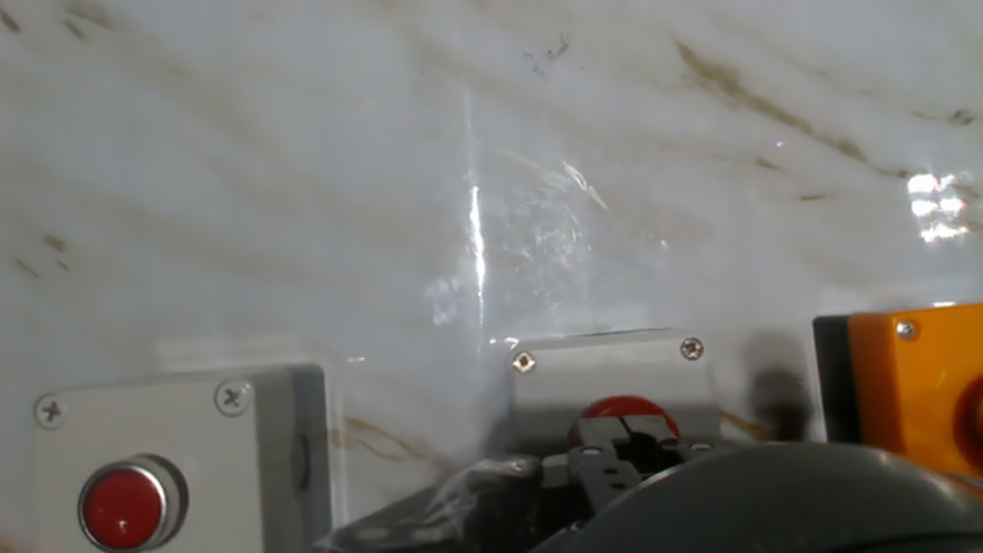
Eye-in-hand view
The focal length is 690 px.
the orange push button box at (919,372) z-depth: 0.242 m.
